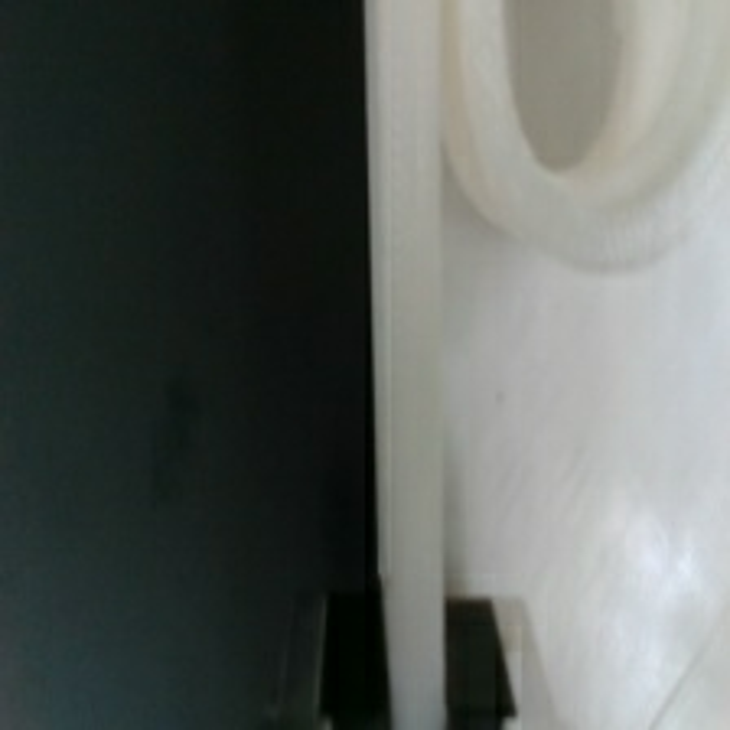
What is the distance between the camera and the spot at pixel column 288, row 382?
a) 174 mm
b) 296 mm
c) 60 mm
d) 103 mm
-> d)
How far away does the spot at pixel column 138, row 304 sit from the point where this was shot?
a) 895 mm
b) 100 mm
c) 431 mm
d) 208 mm
-> b)
how far the spot at pixel column 350, row 291 from the spot at pixel column 474, row 307
a) 25 mm
b) 45 mm
c) 81 mm
d) 147 mm
-> a)
Distance of the spot at pixel column 239, row 294 from the lens?
a) 247 mm
b) 157 mm
c) 100 mm
-> c)
Taking depth into account, what's the distance between the spot at pixel column 288, row 382 and the spot at pixel column 138, row 304?
a) 18 mm
b) 30 mm
-> b)
depth from camera for the spot at pixel column 350, row 291
a) 397 mm
b) 789 mm
c) 101 mm
d) 200 mm
-> c)
Checking: how far is the spot at pixel column 206, row 151 from my camera right now?
a) 97 mm
b) 196 mm
c) 809 mm
d) 399 mm
-> a)
